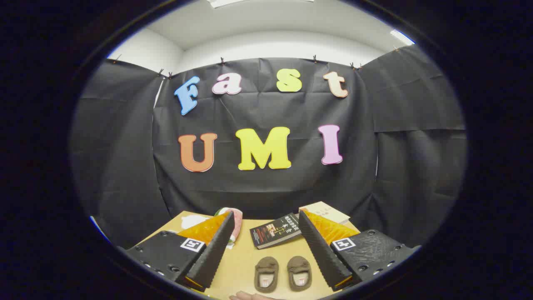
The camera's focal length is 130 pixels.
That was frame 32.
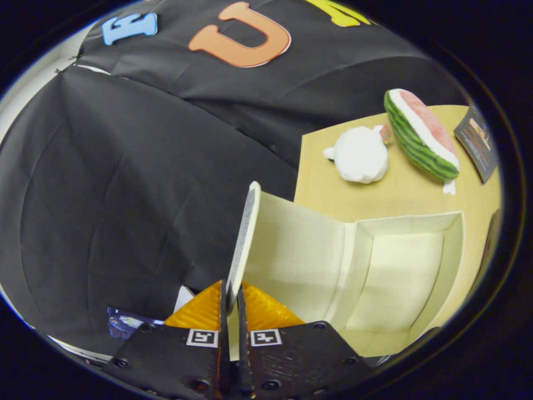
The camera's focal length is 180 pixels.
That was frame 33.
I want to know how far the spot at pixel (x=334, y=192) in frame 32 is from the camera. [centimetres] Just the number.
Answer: 86.7
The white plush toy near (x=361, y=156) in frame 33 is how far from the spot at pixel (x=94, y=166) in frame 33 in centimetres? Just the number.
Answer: 91.3
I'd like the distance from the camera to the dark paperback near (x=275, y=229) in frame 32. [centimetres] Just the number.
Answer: 55.0
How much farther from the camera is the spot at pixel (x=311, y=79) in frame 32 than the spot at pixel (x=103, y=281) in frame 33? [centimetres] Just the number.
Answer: 47.5
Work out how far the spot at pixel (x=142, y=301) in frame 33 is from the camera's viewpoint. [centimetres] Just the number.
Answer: 59.9
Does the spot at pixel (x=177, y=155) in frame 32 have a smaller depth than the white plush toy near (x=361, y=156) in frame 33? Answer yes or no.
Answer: no
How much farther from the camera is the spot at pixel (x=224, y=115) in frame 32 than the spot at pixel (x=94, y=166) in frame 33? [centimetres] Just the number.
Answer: 48.3
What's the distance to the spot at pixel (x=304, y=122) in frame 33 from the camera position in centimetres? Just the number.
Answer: 71.6
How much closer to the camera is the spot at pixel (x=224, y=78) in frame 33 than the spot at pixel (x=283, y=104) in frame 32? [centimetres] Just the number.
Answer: 38.6
